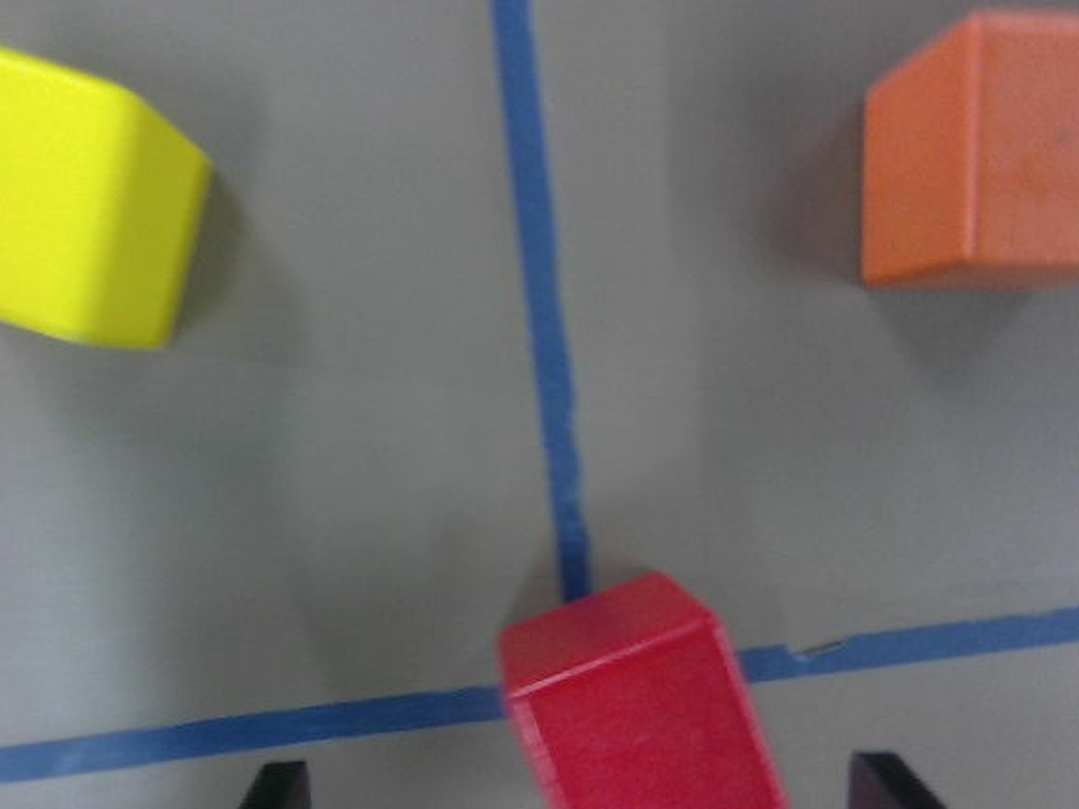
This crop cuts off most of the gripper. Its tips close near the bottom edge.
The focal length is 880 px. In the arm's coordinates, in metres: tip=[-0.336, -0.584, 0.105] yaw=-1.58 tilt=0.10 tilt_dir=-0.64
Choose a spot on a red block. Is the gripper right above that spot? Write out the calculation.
Red block: pixel (632, 712)
Spot straight below the gripper: (549, 708)
Offset right in the picture ≈ 0.019 m
Offset up in the picture ≈ -0.001 m
Picture right, in the arm's axes = (cos(yaw), sin(yaw)) = (cos(-1.58), sin(-1.58)) = (-0.009, -1.000)
Picture up, in the arm's axes = (-sin(yaw), cos(yaw)) = (1.000, -0.009)
Move = offset right × picture right + offset up × picture up = 0.019 × (-0.009, -1.000) + (-0.001) × (1.000, -0.009) = (-0.001, -0.019) m
Target = tip + move = (-0.336, -0.584) + (-0.001, -0.019) = (-0.337, -0.603) m
Distance to move = √((-0.001)² + (-0.019)²) = 0.019 m
Lined up (within 0.02 m)? 0.019 < 0.02, so yes
